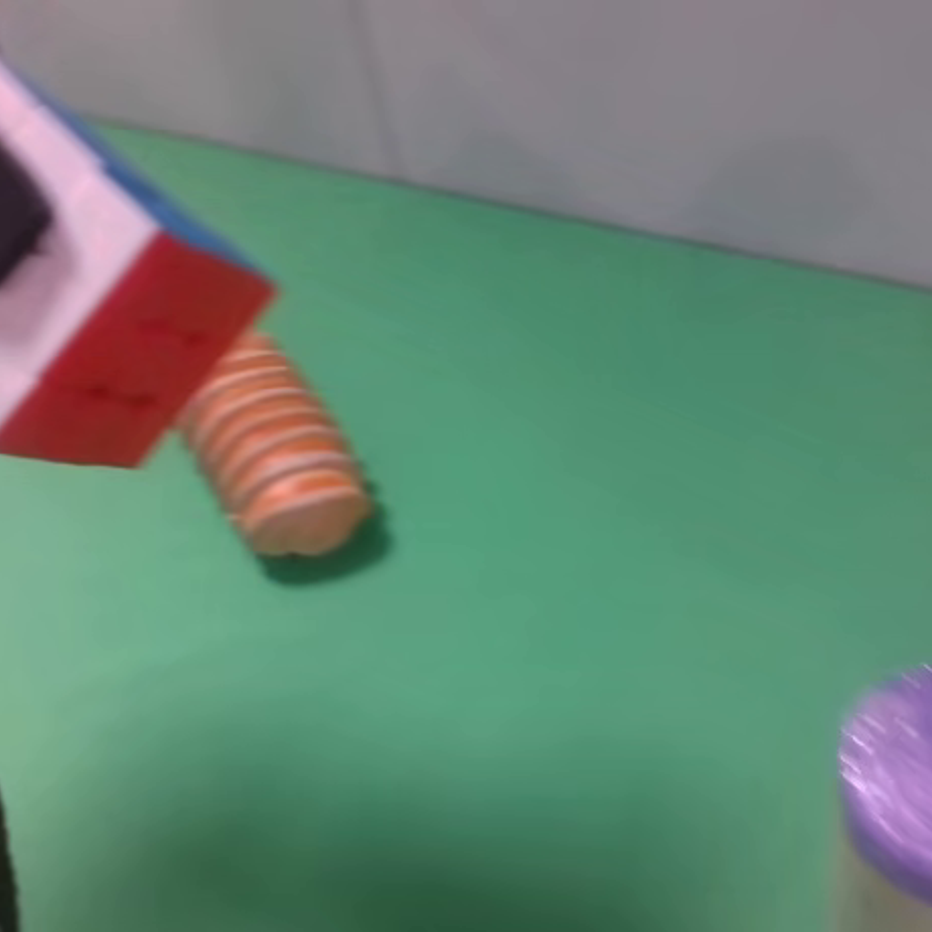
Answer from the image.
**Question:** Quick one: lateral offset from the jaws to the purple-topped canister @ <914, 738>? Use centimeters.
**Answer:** Roughly 11.3 centimeters to the right for the purple-topped canister @ <914, 738>.

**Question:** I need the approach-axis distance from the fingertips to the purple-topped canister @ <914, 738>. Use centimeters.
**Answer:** 16.1 centimeters or so.

